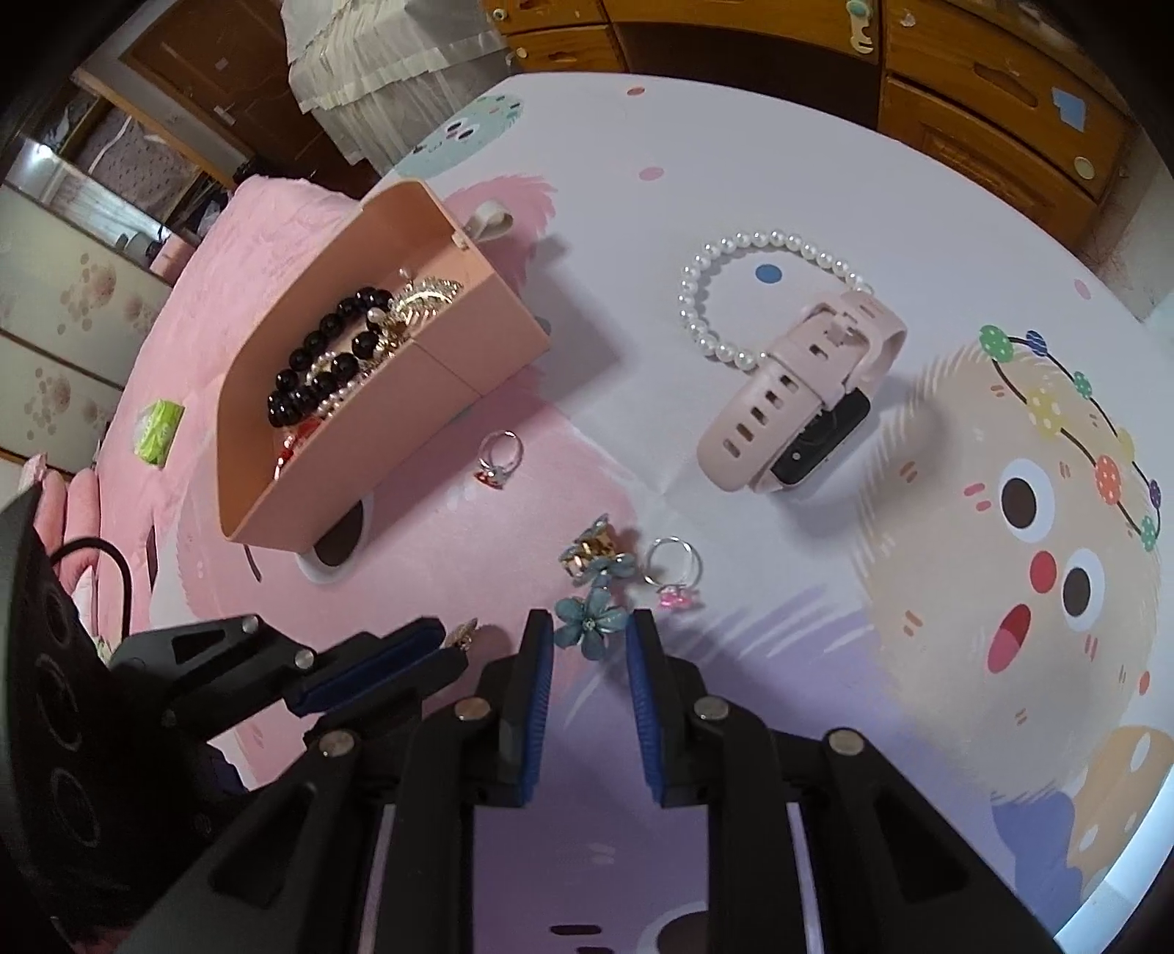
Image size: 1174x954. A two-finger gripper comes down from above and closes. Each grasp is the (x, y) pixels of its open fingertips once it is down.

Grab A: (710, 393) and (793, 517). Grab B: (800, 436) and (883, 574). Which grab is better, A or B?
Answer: A

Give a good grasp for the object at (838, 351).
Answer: [[753, 353], [861, 461]]

